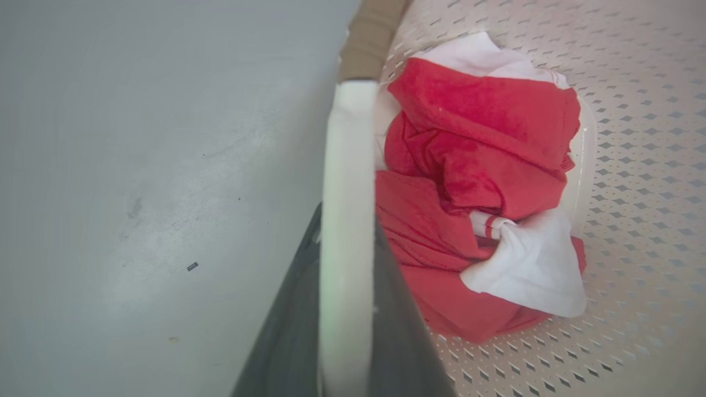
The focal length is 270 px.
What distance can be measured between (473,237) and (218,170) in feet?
0.742

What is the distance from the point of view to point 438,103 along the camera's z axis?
7.98 inches

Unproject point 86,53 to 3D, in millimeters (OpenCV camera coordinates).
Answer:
(-232, -121, 222)

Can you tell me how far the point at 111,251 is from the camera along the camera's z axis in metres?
0.246

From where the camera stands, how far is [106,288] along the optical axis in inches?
9.58

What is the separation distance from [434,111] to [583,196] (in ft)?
0.685

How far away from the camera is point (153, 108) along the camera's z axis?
24.2 centimetres

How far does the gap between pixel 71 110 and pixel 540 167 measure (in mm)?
403

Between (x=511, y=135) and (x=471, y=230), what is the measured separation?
0.269ft

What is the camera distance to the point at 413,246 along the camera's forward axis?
193 millimetres

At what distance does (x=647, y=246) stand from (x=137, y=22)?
0.496 meters

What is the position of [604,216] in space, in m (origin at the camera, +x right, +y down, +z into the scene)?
(0.256, 0.026, 0.265)

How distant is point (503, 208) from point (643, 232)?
0.163m

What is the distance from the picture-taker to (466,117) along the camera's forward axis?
205mm

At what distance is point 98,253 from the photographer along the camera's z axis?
244 mm

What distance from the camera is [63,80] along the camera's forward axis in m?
0.223

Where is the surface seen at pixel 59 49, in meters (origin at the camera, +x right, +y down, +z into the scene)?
(-0.255, -0.123, 0.217)

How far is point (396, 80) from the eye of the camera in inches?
8.36
